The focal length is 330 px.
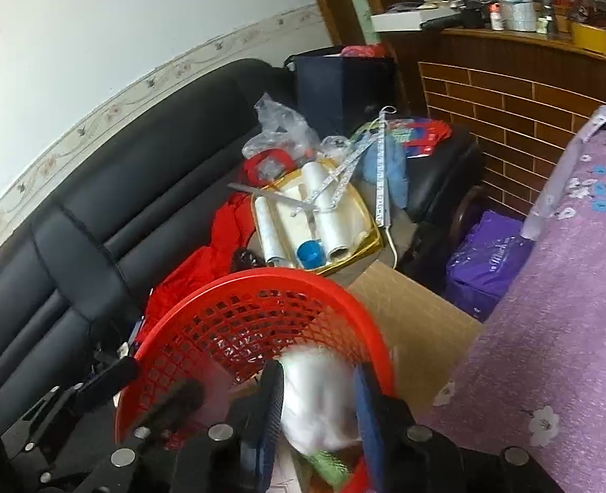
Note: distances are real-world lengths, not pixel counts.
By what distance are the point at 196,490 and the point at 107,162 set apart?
1.051 metres

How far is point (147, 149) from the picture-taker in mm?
893

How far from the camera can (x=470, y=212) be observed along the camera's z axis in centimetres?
86.6

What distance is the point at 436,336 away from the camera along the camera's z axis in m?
0.348

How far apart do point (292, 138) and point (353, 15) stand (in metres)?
0.655

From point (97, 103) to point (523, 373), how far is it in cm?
130.2

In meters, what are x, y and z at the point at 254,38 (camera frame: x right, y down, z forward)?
(-0.205, -0.860, 1.135)

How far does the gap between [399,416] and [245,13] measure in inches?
56.68

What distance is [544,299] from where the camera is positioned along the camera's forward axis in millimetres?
186

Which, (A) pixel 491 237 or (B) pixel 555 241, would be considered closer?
(B) pixel 555 241

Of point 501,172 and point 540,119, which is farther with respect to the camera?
point 501,172

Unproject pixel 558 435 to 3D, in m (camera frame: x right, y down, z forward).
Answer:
(0.148, 0.103, 0.120)

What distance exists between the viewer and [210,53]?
107.1 cm

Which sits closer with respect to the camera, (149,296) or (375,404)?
(375,404)

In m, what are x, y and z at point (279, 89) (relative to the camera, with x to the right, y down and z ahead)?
(-0.080, -0.517, 0.984)

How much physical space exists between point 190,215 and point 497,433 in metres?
0.951

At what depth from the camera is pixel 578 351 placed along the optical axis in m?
0.149

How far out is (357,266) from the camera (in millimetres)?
649

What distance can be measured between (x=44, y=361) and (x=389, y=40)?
150.0cm

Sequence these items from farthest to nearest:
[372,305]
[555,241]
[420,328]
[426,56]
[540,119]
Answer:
[426,56], [540,119], [372,305], [420,328], [555,241]

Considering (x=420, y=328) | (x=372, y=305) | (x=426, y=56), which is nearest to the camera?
(x=420, y=328)

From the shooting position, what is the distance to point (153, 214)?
916 mm

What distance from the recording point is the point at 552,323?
0.560ft
